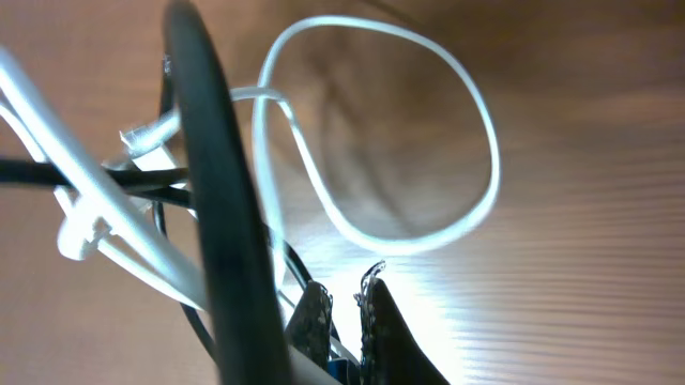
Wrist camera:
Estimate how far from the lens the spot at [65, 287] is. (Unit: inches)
8.6 in.
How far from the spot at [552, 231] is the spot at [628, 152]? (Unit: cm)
4.5 cm.
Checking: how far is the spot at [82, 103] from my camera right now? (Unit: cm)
19.7 cm.
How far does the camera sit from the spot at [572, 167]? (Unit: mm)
152 mm.
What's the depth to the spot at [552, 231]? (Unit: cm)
15.7 cm.
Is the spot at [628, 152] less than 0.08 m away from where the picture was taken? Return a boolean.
False
